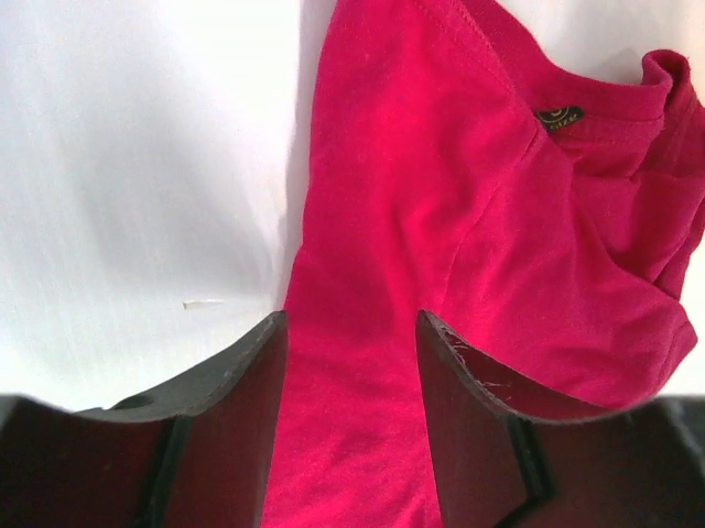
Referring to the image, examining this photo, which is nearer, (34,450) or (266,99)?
(34,450)

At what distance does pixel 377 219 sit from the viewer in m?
0.15

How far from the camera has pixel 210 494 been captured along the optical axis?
0.07 m

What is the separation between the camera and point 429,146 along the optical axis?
157 millimetres

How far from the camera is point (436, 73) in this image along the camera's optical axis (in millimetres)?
150

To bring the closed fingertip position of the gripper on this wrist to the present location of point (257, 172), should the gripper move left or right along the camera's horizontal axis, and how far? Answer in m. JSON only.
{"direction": "left", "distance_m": 0.031}

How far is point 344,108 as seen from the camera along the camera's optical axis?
0.464 feet

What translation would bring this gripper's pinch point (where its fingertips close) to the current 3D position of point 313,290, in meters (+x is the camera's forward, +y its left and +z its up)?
(0.003, 0.014, 0.008)

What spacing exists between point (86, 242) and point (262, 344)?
0.216 feet

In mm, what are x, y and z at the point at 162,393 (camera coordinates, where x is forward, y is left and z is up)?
(75, 35, -23)

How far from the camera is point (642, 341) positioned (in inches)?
8.06

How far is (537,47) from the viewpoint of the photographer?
0.16 meters

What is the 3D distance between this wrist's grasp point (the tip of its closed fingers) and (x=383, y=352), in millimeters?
23

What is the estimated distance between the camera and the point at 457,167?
0.517 ft

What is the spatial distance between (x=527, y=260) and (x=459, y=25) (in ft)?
0.31

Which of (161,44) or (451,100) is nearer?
(161,44)

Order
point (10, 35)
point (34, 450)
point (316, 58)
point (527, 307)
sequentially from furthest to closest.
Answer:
point (527, 307) → point (316, 58) → point (10, 35) → point (34, 450)

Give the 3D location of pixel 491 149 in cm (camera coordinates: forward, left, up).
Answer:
(15.8, -5.0, 4.3)

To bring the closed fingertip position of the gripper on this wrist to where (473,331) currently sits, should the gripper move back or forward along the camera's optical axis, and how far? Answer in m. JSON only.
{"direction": "forward", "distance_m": 0.024}

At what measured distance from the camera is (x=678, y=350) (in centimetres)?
22.1

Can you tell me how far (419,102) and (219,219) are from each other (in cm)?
8.1

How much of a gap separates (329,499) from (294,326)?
7.5cm

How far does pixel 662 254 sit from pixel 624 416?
19.6 centimetres

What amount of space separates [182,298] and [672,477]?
0.439 feet

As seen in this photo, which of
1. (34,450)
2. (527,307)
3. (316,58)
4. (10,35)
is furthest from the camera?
(527,307)

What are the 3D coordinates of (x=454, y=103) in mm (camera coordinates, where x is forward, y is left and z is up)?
(154, -36, 58)
